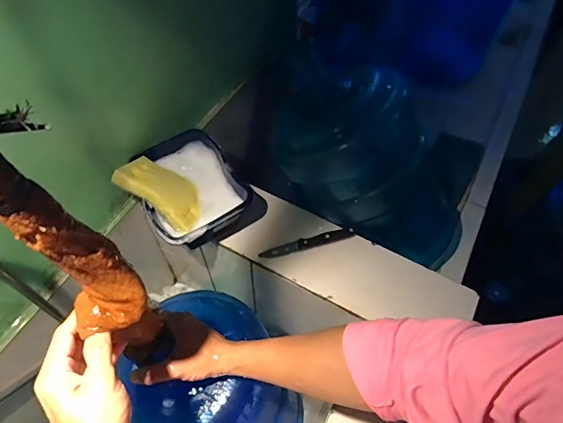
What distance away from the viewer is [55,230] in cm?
26.7

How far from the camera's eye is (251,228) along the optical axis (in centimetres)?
72.1

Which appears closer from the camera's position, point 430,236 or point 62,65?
point 62,65

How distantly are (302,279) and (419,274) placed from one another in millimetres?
200

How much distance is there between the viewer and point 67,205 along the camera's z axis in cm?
68.5

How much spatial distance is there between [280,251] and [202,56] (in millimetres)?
447

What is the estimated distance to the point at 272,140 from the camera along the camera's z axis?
2.374 feet

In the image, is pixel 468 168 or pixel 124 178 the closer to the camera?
pixel 124 178

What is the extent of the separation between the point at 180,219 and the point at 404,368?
1.391ft

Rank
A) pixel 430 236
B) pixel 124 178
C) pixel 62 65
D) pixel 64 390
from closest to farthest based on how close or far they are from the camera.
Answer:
pixel 64 390
pixel 62 65
pixel 124 178
pixel 430 236

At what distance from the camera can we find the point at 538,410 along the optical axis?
0.289m

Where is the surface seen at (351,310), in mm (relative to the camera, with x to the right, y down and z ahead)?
(113, 158, 650)

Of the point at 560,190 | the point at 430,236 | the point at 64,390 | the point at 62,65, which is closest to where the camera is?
the point at 64,390

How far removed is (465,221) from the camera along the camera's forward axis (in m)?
0.948

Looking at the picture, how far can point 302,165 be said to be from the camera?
0.673m

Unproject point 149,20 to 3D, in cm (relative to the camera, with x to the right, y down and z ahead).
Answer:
(-23.7, -34.2, 72.5)

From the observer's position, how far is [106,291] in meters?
0.333

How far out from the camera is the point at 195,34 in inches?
31.87

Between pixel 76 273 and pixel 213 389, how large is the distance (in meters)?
0.299

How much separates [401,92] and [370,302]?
0.359 metres

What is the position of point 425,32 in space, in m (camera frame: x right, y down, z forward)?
(0.430, -0.533, 1.211)

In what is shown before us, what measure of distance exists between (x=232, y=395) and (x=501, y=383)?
0.342 metres
